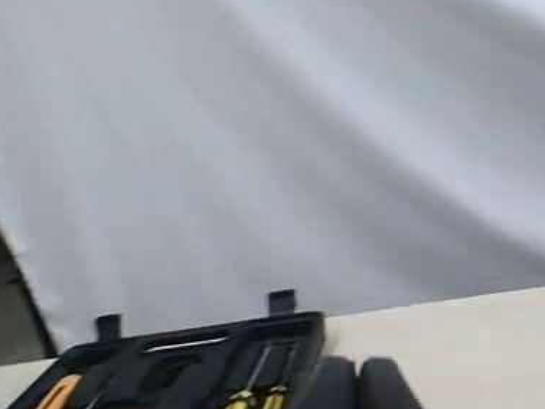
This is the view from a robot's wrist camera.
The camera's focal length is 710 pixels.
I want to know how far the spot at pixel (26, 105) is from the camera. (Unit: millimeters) 1103 mm
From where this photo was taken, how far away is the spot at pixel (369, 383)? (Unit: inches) 4 in
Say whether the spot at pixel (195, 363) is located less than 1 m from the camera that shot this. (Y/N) Y
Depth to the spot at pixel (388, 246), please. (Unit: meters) 1.05 m
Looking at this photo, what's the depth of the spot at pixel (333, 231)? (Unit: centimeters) 106 cm
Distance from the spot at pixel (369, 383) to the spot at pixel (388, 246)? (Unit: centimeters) 96 cm
